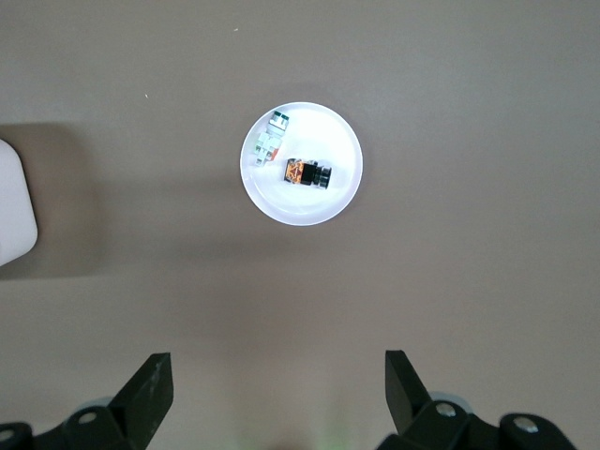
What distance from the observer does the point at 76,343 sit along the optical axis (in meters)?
0.654

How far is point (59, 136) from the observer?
1.857ft

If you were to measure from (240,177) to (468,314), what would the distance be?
17.28 inches

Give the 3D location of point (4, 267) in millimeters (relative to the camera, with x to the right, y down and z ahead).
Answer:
(-518, 72, 625)

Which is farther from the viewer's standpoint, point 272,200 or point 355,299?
point 355,299

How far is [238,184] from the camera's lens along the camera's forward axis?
572 millimetres

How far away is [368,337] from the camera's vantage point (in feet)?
2.048

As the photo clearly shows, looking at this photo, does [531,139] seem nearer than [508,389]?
Yes

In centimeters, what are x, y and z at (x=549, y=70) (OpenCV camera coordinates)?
(35.3, -22.2, 51.2)

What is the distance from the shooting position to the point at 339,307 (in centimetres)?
61.3

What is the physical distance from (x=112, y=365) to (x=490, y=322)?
675 millimetres

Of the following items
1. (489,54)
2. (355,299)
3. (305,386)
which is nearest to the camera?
(489,54)

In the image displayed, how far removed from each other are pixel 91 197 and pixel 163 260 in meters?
0.154

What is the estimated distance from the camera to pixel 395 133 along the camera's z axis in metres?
0.543

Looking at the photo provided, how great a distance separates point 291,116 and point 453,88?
9.42 inches

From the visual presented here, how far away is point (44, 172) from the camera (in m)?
0.581

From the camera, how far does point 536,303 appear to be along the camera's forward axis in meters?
0.595

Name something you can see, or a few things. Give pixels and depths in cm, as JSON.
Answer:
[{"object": "orange switch", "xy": [308, 172], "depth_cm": 53.6}, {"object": "plate", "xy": [309, 211], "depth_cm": 57.3}]
